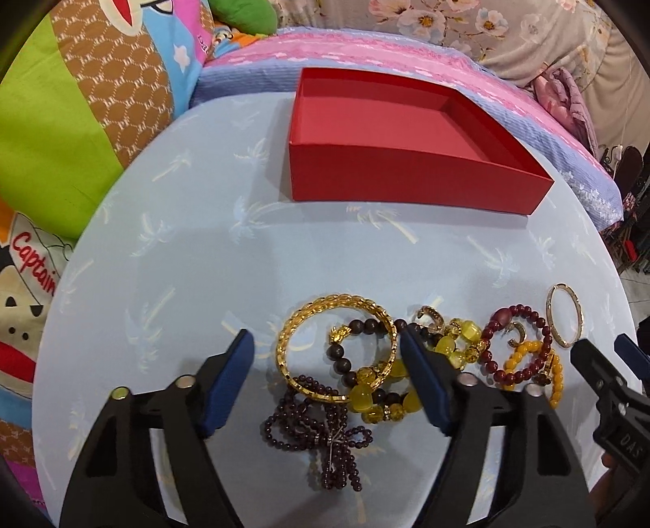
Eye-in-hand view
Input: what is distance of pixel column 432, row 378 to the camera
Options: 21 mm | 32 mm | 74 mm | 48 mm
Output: 74 mm
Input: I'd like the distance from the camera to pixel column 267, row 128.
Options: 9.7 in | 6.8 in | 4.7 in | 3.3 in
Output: 9.7 in
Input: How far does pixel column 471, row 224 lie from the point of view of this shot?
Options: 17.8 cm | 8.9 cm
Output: 17.8 cm
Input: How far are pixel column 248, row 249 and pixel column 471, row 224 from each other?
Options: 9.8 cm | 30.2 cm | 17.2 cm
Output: 17.2 cm
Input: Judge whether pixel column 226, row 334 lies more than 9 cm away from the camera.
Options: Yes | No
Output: Yes
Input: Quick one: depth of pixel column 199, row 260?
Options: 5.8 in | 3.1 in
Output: 5.8 in
